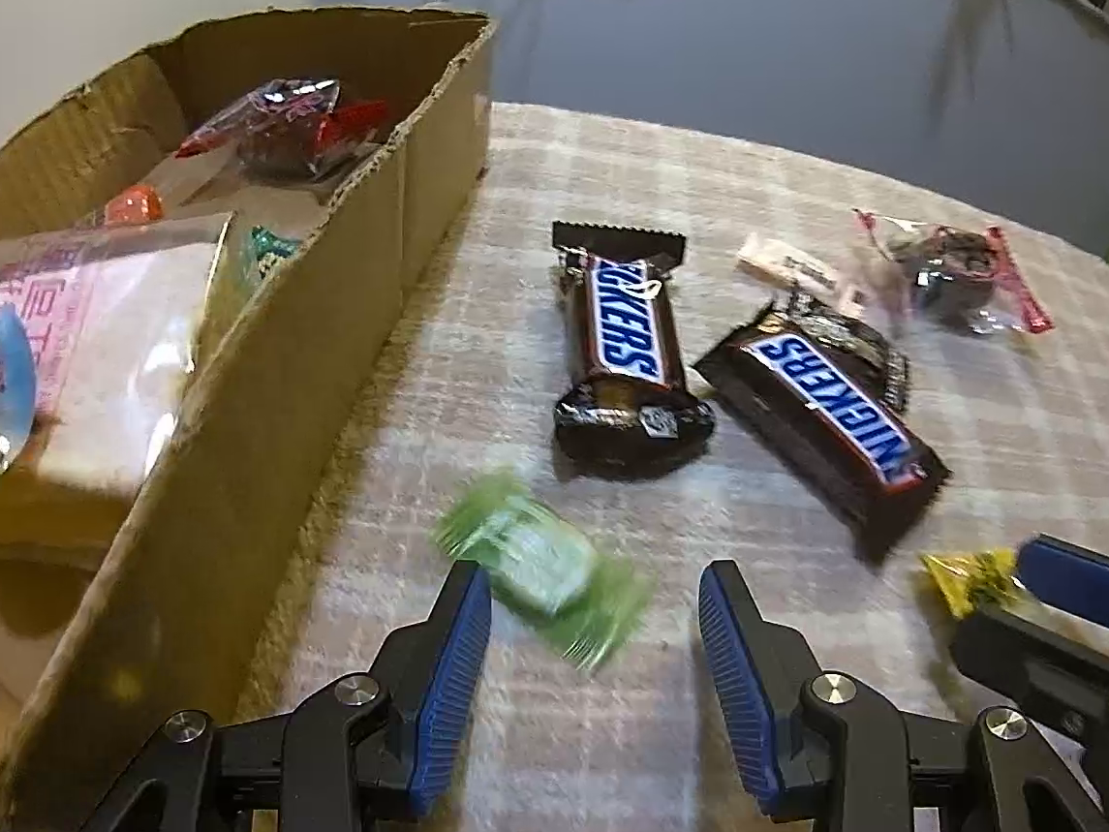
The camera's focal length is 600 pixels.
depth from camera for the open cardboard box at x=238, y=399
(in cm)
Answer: 8cm
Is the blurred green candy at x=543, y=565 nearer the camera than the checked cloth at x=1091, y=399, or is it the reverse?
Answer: the blurred green candy
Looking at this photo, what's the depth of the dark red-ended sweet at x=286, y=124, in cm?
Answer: 18cm
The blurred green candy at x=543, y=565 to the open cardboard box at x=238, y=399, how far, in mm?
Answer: 73mm
